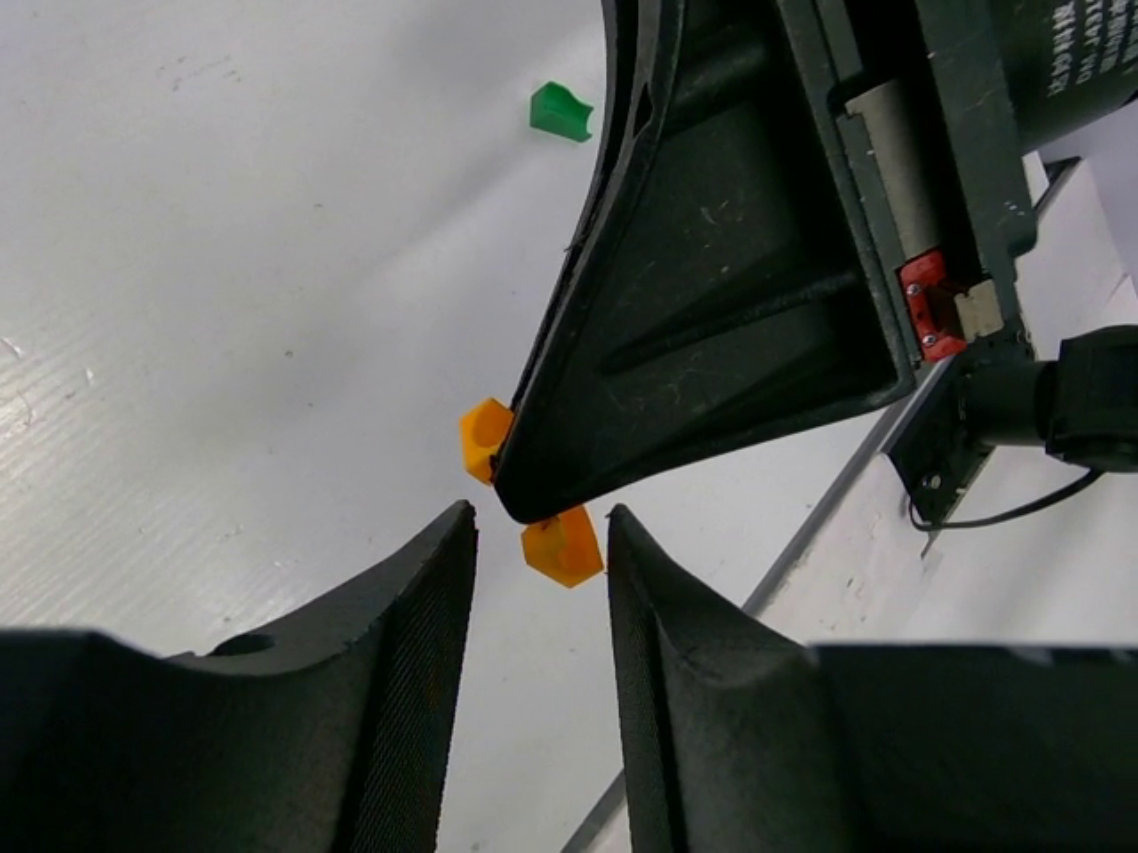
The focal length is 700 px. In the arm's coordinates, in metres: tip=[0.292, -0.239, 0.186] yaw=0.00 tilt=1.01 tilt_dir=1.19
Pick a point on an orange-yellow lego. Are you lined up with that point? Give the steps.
Orange-yellow lego: at (564, 548)
Where the gripper would land if lowered straight down: (538, 513)
Offset right in the picture ~ 0.003 m
Offset up in the picture ~ -0.007 m
Picture right, in the arm's axes = (cos(yaw), sin(yaw)) = (cos(0.00), sin(0.00)) = (1.000, 0.000)
Picture up, in the arm's axes = (-sin(yaw), cos(yaw)) = (0.000, 1.000)
Move = offset right * picture right + offset up * picture up = 0.003 * (1.000, 0.000) + (-0.007) * (0.000, 1.000) = (0.003, -0.007) m
Goal = tip + move = (0.292, -0.239) + (0.003, -0.007) = (0.295, -0.246) m
Length of the move = sqrt(0.003**2 + (-0.007)**2) = 0.008 m
Lined up (within 0.02 m)? 0.008 < 0.02, so yes
